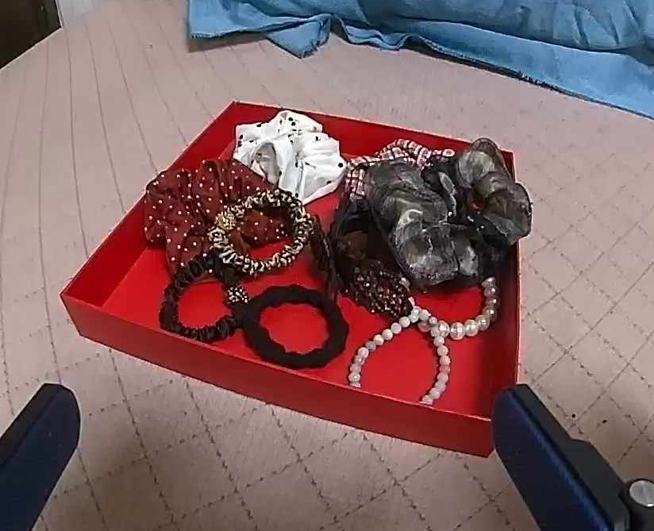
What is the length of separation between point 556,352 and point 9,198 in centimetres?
43.5

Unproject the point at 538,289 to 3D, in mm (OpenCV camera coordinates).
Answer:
(142, 17, 306)

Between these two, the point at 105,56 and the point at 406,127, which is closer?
the point at 406,127

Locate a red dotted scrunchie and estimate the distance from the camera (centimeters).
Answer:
[184, 199], 30.3 centimeters

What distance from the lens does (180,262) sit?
0.28 metres

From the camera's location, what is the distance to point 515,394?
0.340 feet

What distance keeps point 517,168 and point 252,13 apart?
1.379 feet

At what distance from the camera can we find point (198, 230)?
0.29 metres

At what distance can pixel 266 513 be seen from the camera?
0.658ft

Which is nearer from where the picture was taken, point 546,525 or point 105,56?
point 546,525

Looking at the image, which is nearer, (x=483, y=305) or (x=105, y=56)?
(x=483, y=305)

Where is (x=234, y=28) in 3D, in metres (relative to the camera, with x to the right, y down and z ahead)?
(-0.117, -0.310, 0.578)

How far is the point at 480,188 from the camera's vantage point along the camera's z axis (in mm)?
276

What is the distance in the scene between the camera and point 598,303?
0.976ft

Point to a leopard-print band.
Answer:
(259, 232)

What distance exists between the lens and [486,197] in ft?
0.90

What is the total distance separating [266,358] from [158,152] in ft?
0.79

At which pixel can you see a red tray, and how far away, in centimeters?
[283, 382], 22.1 centimeters

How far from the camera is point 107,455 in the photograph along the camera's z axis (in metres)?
0.21

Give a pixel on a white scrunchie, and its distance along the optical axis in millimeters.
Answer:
(287, 152), 321 millimeters

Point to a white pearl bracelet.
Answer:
[418,341]

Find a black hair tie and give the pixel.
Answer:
[292,326]
